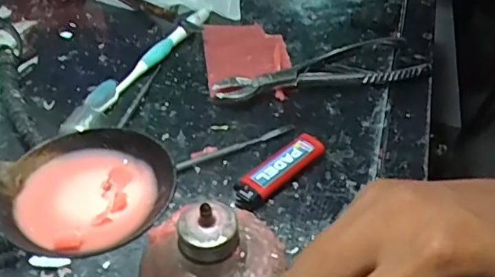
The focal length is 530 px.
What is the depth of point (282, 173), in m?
0.358
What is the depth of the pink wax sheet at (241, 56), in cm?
48.3
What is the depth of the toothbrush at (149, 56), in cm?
47.0
